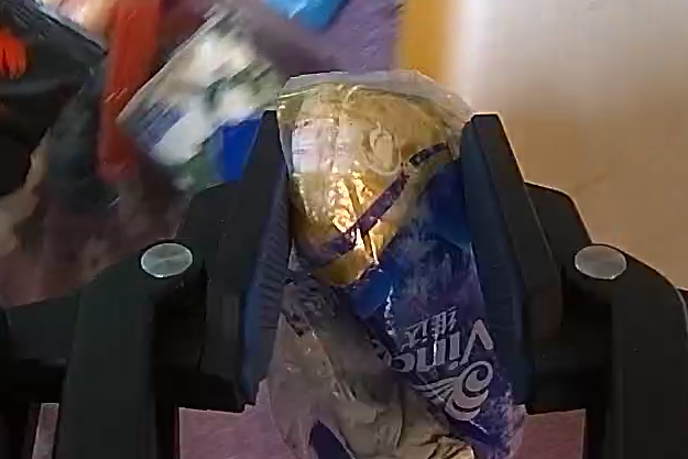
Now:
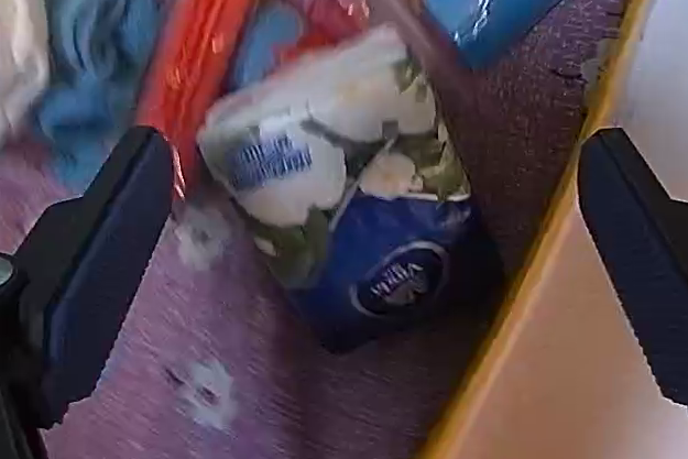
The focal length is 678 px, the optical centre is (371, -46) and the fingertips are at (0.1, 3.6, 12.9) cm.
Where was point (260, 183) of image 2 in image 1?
[156, 137]
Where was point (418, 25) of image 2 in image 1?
[262, 12]
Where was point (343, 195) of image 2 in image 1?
[210, 127]
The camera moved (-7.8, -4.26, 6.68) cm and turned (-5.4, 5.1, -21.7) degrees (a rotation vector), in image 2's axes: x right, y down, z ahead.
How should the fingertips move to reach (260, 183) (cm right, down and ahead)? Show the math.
Match in image 1: (156, 137)
Lens distortion: large, but it has little effect on this depth
With the camera's turn undone = (156, 137) rotated by (5.4, -5.1, 21.7) degrees = (50, -28)
Parallax in y = -28 - 183 = -211 px
Pixels from centre = -28 - (-46) = 18 px
Depth = (focal length · move down - pixels from centre · move ahead) / parallax = (678 · (-4.26) - 18 · 6.68) / (-211) = (-2888.28 - 120.24) / (-211) = -3008.52 / (-211) = 14.3 cm
Right of the camera ≈ -2.5 cm
Down from the camera ≈ 5.1 cm
From the fingertips = (right, down, depth) - fingertips = (-2.5, 5.1, 14.3) - (0.1, 3.6, 12.9) = (-2.6, 1.5, 1.4) cm
Between the fingers? maybe
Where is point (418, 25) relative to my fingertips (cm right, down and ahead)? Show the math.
Match in image 1: (262, 12)
Lens distortion: small
With the camera's turn undone = (262, 12) rotated by (5.4, -5.1, 21.7) degrees = (198, -107)
Parallax in x = 198 - 418 = -220 px
Pixels from centre = 198 - 371 = -173 px
Depth = (focal length · move right - pixels from centre · move ahead) / parallax = (678 · (-7.8) - (-173) · 6.68) / (-220) = (-5288.4 - (-1155.64)) / (-220) = -4132.76 / (-220) = 18.8 cm
Right of the camera = (x - centre x) · depth / focal length = (418 - 371) · 18.8 / 678 = 1.3 cm
Down from the camera = (y - centre y) · depth / focal length = (25 - (-46)) · 18.8 / 678 = 2.0 cm
From the fingertips = (right, down, depth) - fingertips = (1.3, 2.0, 18.8) - (0.1, 3.6, 12.9) = (1.2, -1.6, 5.9) cm
Between the fingers? no
